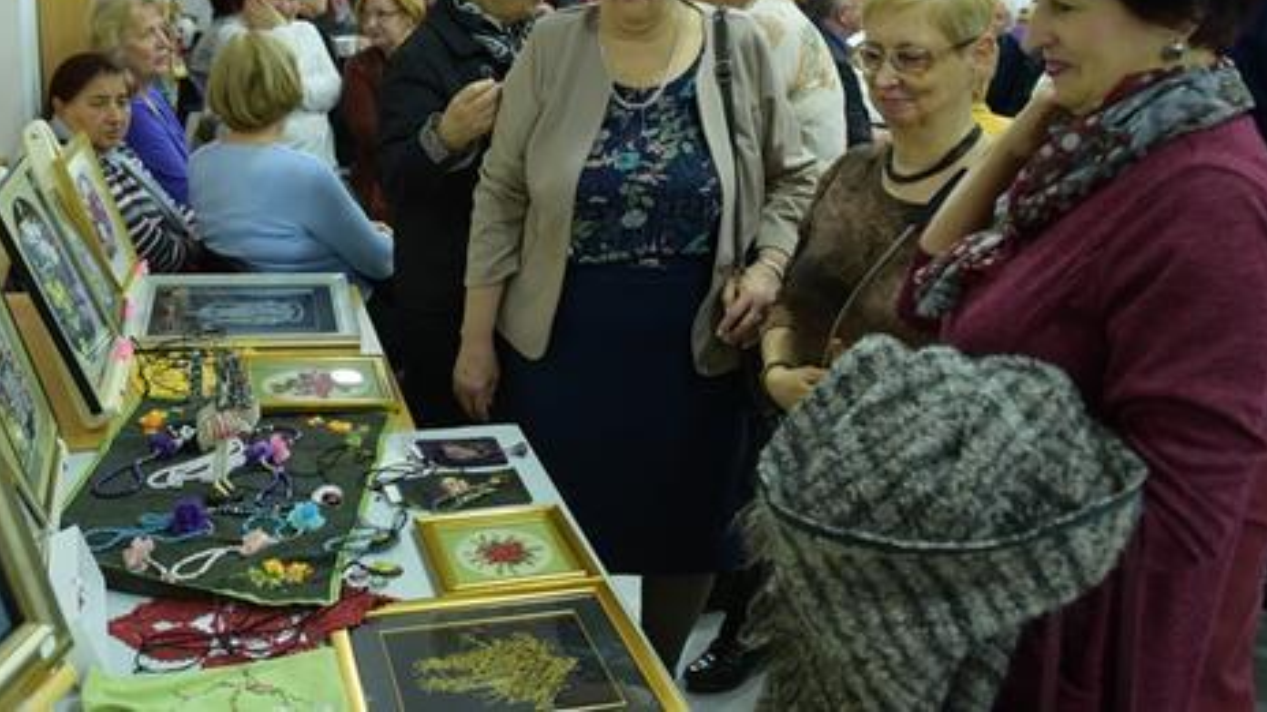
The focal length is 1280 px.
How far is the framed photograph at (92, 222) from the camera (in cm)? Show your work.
Edge pixels: (64, 143), (127, 289)
Physical size ≈ 30.4 cm
Apparent size = √((127 − 64)² + (289 − 143)²) = 159 px
Depth = focal length × physical size ÷ apparent size = 1280 × 30.4 ÷ 159 = 244.7 cm
